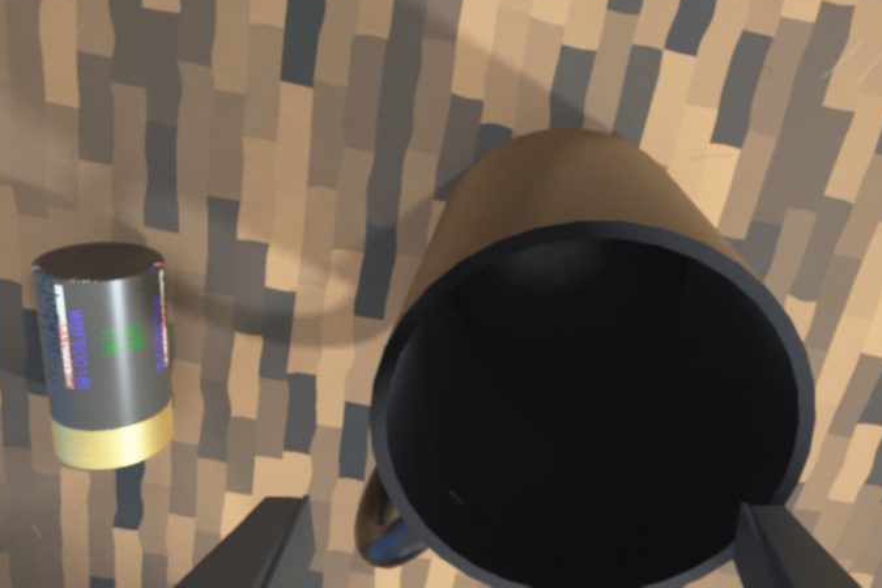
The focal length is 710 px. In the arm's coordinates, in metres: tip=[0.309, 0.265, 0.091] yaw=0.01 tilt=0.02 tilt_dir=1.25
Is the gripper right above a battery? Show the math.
Battery: at (105, 352)
Going straight down, the gripper lands at: (525, 313)
Offset right in the image ≈ -0.118 m
Offset up in the image ≈ -0.002 m
Image right, in the arm's axes = (cos(yaw), sin(yaw)) = (cos(0.01), sin(0.01)) = (1.000, 0.010)
Image up, in the arm's axes = (-sin(yaw), cos(yaw)) = (-0.010, 1.000)
Move = offset right * image right + offset up * image up = -0.118 * (1.000, 0.010) + (-0.002) * (-0.010, 1.000) = (-0.118, -0.003) m
Target = tip + move = (0.309, 0.265) + (-0.118, -0.003) = (0.191, 0.262) m
Length of the move = sqrt((-0.118)^2 + (-0.003)^2) = 0.118 m
Lined up (within 0.02 m)? 0.118 >= 0.02, so no
